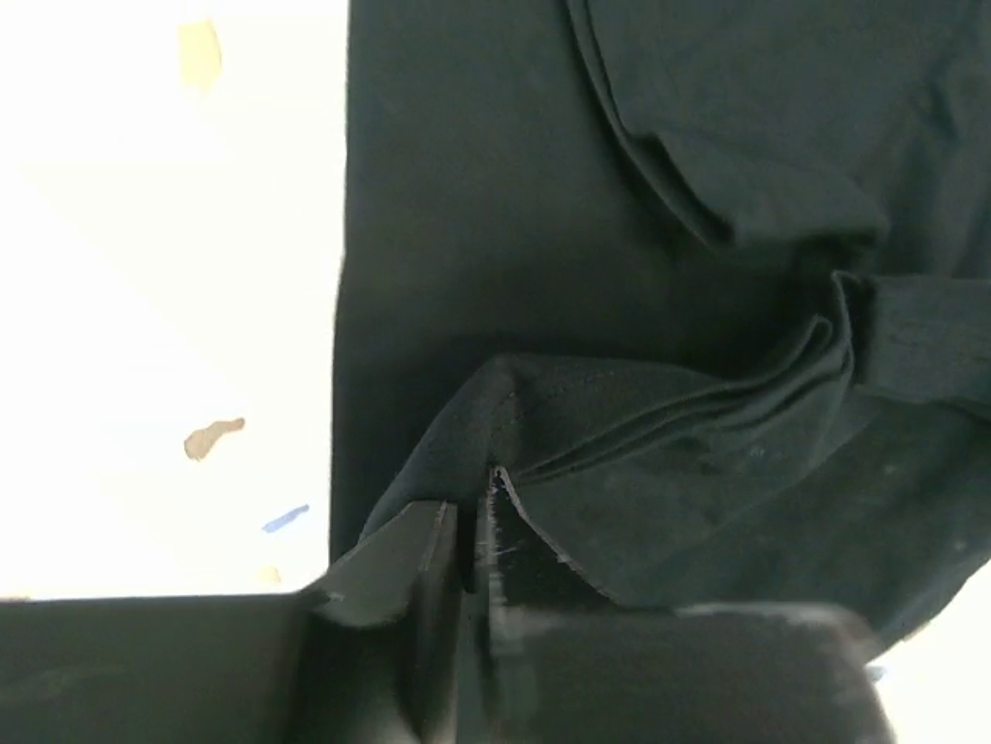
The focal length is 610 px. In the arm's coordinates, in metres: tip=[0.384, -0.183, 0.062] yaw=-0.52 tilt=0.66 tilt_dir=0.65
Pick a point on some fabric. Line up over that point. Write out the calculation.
Fabric: pixel (669, 262)
Spot straight below the gripper: (440, 429)
Error right in the picture: about 0.074 m
Error up in the picture: about 0.049 m
Picture right, in the arm's axes = (cos(yaw), sin(yaw)) = (cos(-0.52), sin(-0.52)) = (0.868, -0.497)
Picture up, in the arm's axes = (-sin(yaw), cos(yaw)) = (0.497, 0.868)
Move = error right * picture right + error up * picture up = 0.074 * (0.868, -0.497) + 0.049 * (0.497, 0.868) = (0.089, 0.006) m
Target = tip + move = (0.384, -0.183) + (0.089, 0.006) = (0.473, -0.177) m
Distance to move = sqrt(0.089^2 + 0.006^2) = 0.089 m
Lined up before the move (within 0.02 m)? 0.089 >= 0.02, so no
